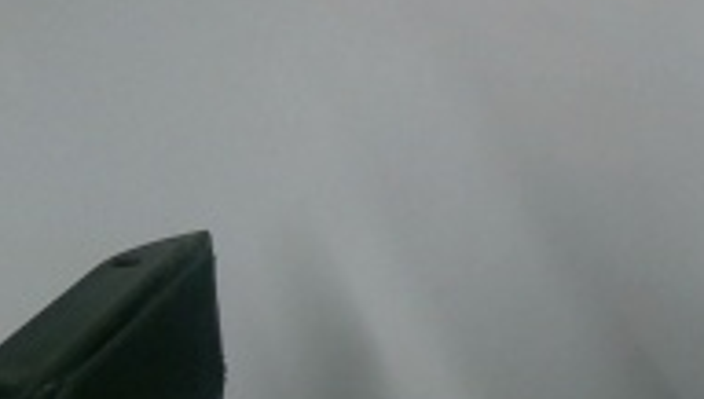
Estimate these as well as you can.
Q1. Guess how far the surface at (x=104, y=199) is from the lens. A rough figure will do.
A1. 158mm

Q2. Guess how far the surface at (x=658, y=265) is from the lens. A rough figure will do.
A2. 135mm

Q3. Guess how far the surface at (x=313, y=206) is from the lens. A rough figure will do.
A3. 151mm

